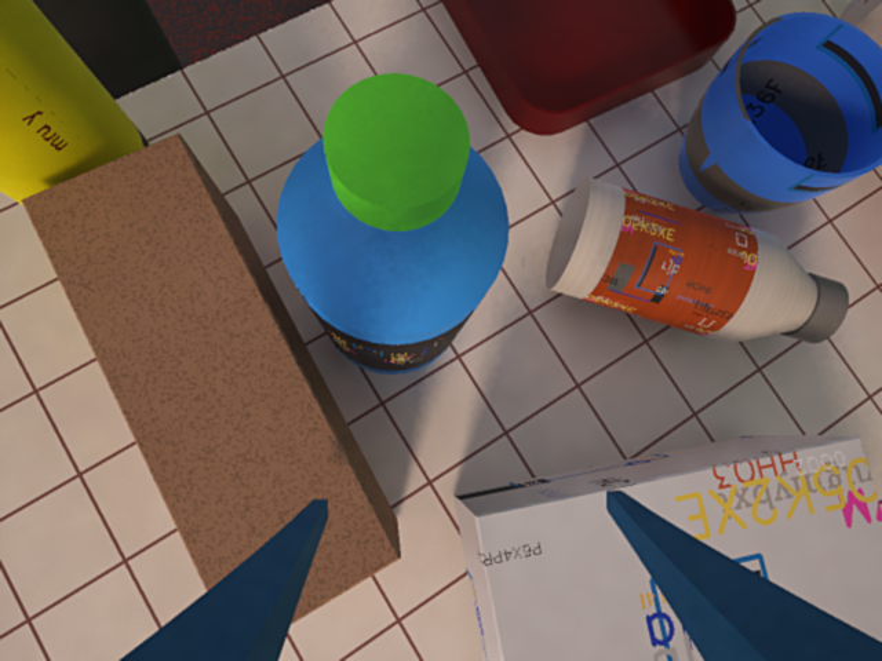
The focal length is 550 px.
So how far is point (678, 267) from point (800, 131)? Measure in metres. 0.123
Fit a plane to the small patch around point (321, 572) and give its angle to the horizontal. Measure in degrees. 0
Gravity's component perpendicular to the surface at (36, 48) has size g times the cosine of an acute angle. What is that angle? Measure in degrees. 90
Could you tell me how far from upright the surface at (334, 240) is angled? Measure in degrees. 34
